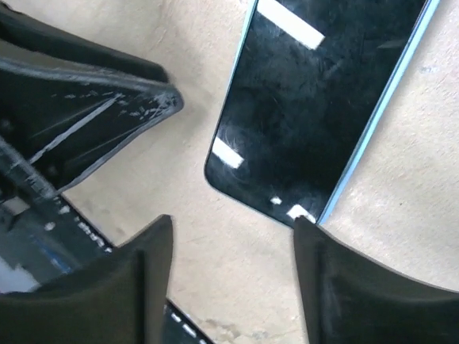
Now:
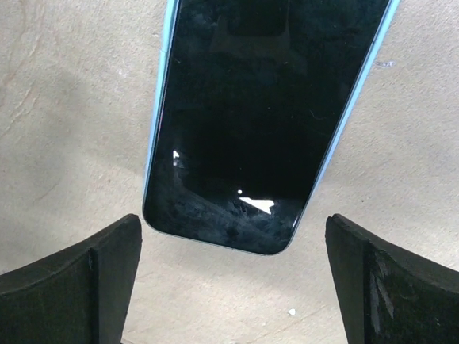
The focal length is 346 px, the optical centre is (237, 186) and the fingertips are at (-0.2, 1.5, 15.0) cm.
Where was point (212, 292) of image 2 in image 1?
[251, 269]
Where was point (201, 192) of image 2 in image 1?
[250, 159]
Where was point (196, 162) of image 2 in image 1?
[251, 133]
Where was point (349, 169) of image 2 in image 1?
[389, 168]
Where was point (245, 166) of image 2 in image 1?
[288, 141]
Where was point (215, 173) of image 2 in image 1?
[263, 145]
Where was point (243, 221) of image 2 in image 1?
[280, 193]
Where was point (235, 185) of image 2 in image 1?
[277, 157]
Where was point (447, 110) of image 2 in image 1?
out of view
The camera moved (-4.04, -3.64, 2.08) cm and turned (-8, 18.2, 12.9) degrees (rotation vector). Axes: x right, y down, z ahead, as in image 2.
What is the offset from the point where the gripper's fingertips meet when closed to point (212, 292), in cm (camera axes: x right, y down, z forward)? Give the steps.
In image 1: (251, 269)
Lens distortion: small
With the camera's turn undone = (251, 269) rotated by (8, -18.2, -12.9) degrees = (154, 228)
Shift in y = 228 − 292 = -64 px
Pixels from centre = 228 − 186 = 42 px
Depth = (focal length × move down − pixels from centre × move ahead) ÷ shift = (346 × (-3.64) − 42 × 2.08) ÷ (-64) = (-1259.44 − 87.36) ÷ (-64) = -1346.8 ÷ (-64) = 21.0 cm
Right of the camera = (x − centre x) × depth ÷ focal length = (212 − 237) × 21.0 ÷ 346 = -1.5 cm
Down from the camera = (y − centre y) × depth ÷ focal length = (292 − 186) × 21.0 ÷ 346 = 6.4 cm
Offset = (right, down, depth) − fingertips = (-1.5, 6.4, 21.0) − (-0.2, 1.5, 15.0) = (-1.3, 4.9, 6.0) cm
If I closed now, would that point be between the fingertips? no
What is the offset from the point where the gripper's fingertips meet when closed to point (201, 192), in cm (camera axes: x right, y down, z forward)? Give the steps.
In image 1: (250, 159)
Lens distortion: small
With the camera's turn undone = (250, 159) rotated by (8, -18.2, -12.9) degrees = (125, 118)
Shift in x = 125 − 201 = -76 px
Pixels from centre = 125 − 237 = -112 px
Depth = (focal length × move right − pixels from centre × move ahead) ÷ shift = (346 × (-4.04) − (-112) × 2.08) ÷ (-76) = (-1397.84 − (-232.96)) ÷ (-76) = -1164.88 ÷ (-76) = 15.3 cm
Right of the camera = (x − centre x) × depth ÷ focal length = (201 − 237) × 15.3 ÷ 346 = -1.6 cm
Down from the camera = (y − centre y) × depth ÷ focal length = (192 − 186) × 15.3 ÷ 346 = 0.3 cm
Offset = (right, down, depth) − fingertips = (-1.6, 0.3, 15.3) − (-0.2, 1.5, 15.0) = (-1.4, -1.2, 0.3) cm
If I closed now, would that point be between the fingertips? maybe
